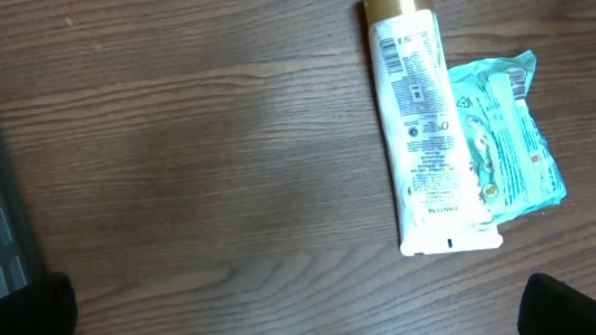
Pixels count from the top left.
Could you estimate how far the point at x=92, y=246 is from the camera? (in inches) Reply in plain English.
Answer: About 13.6 inches.
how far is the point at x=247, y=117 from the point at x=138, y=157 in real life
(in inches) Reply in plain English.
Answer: That's roughly 3.7 inches.
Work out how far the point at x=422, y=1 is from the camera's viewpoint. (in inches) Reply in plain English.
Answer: About 11.5 inches.
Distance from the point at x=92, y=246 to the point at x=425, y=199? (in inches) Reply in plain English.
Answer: About 10.6 inches, straight-line.
